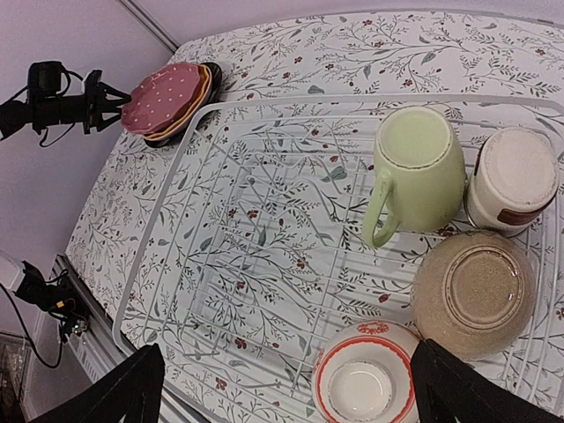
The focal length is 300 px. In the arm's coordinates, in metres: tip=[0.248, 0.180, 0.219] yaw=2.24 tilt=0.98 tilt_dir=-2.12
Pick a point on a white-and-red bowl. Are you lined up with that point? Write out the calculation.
White-and-red bowl: pixel (366, 379)
Going straight down, the gripper lands at: (371, 348)
Gap right in the image ≈ -0.002 m
Gap up in the image ≈ -0.022 m
Image right, in the arm's axes = (cos(yaw), sin(yaw)) = (cos(2.24), sin(2.24)) = (-0.620, 0.784)
Image up, in the arm's axes = (-sin(yaw), cos(yaw)) = (-0.784, -0.620)
Move = gap right * image right + gap up * image up = -0.002 * (-0.620, 0.784) + (-0.022) * (-0.784, -0.620) = (0.018, 0.012) m
Goal = tip + move = (0.248, 0.180) + (0.018, 0.012) = (0.266, 0.192) m
Length of the move = sqrt(0.018^2 + 0.012^2) = 0.022 m
Lined up (within 0.02 m)? 0.022 >= 0.02, so no
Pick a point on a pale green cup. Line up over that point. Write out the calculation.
Pale green cup: pixel (419, 171)
Going straight down, the gripper lands at: (371, 348)
Gap right in the image ≈ 0.058 m
Gap up in the image ≈ 0.109 m
Image right, in the arm's axes = (cos(yaw), sin(yaw)) = (cos(2.24), sin(2.24)) = (-0.620, 0.784)
Image up, in the arm's axes = (-sin(yaw), cos(yaw)) = (-0.784, -0.620)
Move = gap right * image right + gap up * image up = 0.058 * (-0.620, 0.784) + 0.109 * (-0.784, -0.620) = (-0.121, -0.022) m
Goal = tip + move = (0.248, 0.180) + (-0.121, -0.022) = (0.127, 0.158) m
Length of the move = sqrt((-0.121)^2 + (-0.022)^2) = 0.123 m
Lined up already (within 0.02 m)? 0.123 >= 0.02, so no
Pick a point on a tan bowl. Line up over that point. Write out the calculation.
Tan bowl: pixel (476, 295)
Going straight down, the gripper lands at: (371, 348)
Gap right in the image ≈ 0.082 m
Gap up in the image ≈ 0.026 m
Image right, in the arm's axes = (cos(yaw), sin(yaw)) = (cos(2.24), sin(2.24)) = (-0.620, 0.784)
Image up, in the arm's axes = (-sin(yaw), cos(yaw)) = (-0.784, -0.620)
Move = gap right * image right + gap up * image up = 0.082 * (-0.620, 0.784) + 0.026 * (-0.784, -0.620) = (-0.071, 0.048) m
Goal = tip + move = (0.248, 0.180) + (-0.071, 0.048) = (0.177, 0.228) m
Length of the move = sqrt((-0.071)^2 + 0.048^2) = 0.086 m
Lined up already (within 0.02 m)? 0.086 >= 0.02, so no
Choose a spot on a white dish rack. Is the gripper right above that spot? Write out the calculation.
White dish rack: pixel (221, 219)
Going straight down, the gripper lands at: (371, 348)
Gap right in the image ≈ -0.208 m
Gap up in the image ≈ 0.181 m
Image right, in the arm's axes = (cos(yaw), sin(yaw)) = (cos(2.24), sin(2.24)) = (-0.620, 0.784)
Image up, in the arm's axes = (-sin(yaw), cos(yaw)) = (-0.784, -0.620)
Move = gap right * image right + gap up * image up = -0.208 * (-0.620, 0.784) + 0.181 * (-0.784, -0.620) = (-0.013, -0.275) m
Goal = tip + move = (0.248, 0.180) + (-0.013, -0.275) = (0.235, -0.095) m
Length of the move = sqrt((-0.013)^2 + (-0.275)^2) = 0.275 m
Lined up (within 0.02 m)? 0.275 >= 0.02, so no
